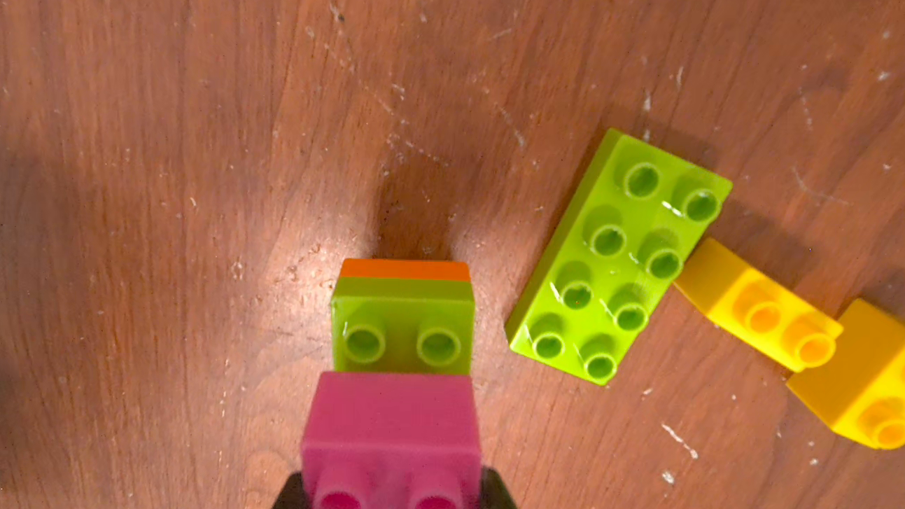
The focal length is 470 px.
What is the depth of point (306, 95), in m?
0.125
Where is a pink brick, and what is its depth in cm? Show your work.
Location: (391, 458)
Endpoints: (304, 482), (478, 488)
Apparent size = sqrt((478 - 304)^2 + (488 - 482)^2) = 174 px
True size ≈ 3.0 cm
Depth = focal length * true size / apparent size = 470 * 3.0 / 174 = 8.1 cm
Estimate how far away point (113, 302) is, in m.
0.150
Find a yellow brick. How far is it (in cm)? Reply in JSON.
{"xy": [891, 370], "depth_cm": 12.3}
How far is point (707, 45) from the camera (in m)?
0.117
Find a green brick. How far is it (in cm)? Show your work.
Location: (648, 201)
Endpoints: (559, 369), (672, 155)
Apparent size = sqrt((672 - 559)^2 + (369 - 155)^2) = 242 px
True size ≈ 6.2 cm
Depth = focal length * true size / apparent size = 470 * 6.2 / 242 = 12.0 cm
